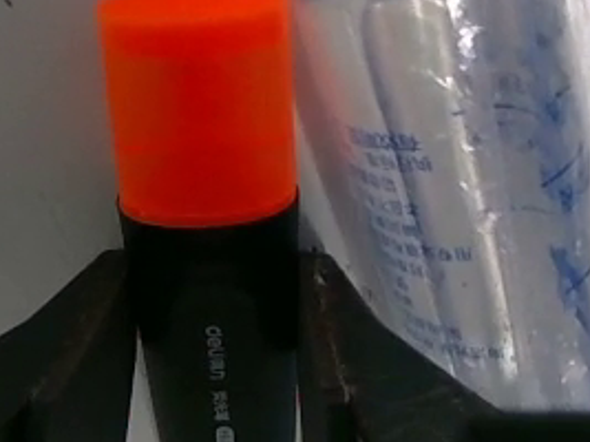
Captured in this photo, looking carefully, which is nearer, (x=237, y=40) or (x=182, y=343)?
(x=237, y=40)

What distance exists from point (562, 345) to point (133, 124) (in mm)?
65

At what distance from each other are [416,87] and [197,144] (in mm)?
32

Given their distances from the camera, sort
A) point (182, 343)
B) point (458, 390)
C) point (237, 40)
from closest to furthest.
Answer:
point (458, 390)
point (237, 40)
point (182, 343)

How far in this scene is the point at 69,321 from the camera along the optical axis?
0.354 feet

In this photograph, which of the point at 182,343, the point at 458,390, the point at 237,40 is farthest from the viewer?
the point at 182,343

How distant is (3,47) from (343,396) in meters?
0.073

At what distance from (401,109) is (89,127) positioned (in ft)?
0.173

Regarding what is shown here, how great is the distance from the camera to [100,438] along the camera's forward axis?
118mm

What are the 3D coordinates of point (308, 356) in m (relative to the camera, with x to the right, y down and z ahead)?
(0.002, 0.020, 0.127)

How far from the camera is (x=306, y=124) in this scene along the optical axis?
0.132 metres

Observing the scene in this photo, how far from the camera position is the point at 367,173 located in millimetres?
109

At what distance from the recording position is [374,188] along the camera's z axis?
0.110 metres

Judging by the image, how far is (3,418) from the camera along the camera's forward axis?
78mm

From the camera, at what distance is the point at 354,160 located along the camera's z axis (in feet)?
0.360

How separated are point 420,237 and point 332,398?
1.20 inches

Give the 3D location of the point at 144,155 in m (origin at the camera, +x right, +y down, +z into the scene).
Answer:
(-0.021, -0.009, 0.118)

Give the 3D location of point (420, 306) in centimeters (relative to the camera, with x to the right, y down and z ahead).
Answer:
(1.7, 1.1, 12.0)

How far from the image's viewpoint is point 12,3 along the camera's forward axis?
11.9 centimetres

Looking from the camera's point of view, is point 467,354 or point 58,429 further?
point 467,354

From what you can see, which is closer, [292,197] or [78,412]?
[78,412]

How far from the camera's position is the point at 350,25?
0.097 metres
